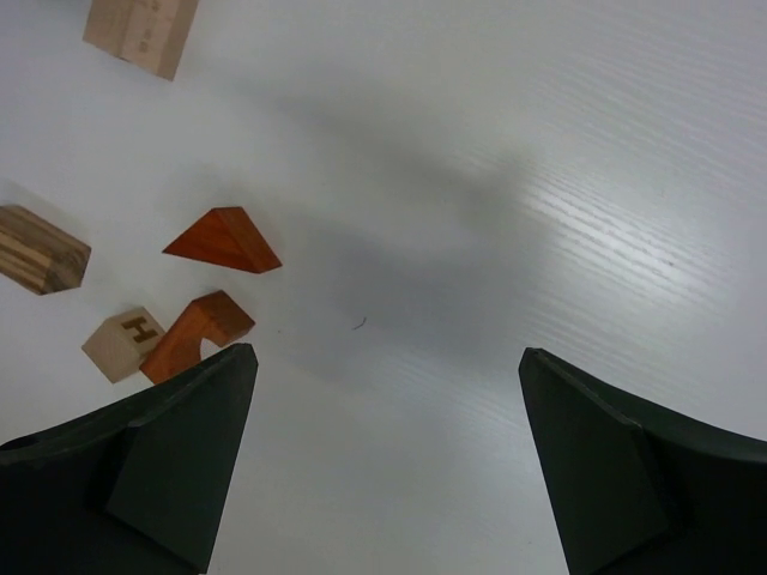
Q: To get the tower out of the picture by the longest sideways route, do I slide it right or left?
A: right
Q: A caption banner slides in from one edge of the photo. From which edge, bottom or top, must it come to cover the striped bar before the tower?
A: bottom
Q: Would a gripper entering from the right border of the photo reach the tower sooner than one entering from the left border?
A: no
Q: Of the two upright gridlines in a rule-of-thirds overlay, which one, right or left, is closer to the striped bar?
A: left
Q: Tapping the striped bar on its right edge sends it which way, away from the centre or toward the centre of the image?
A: away from the centre
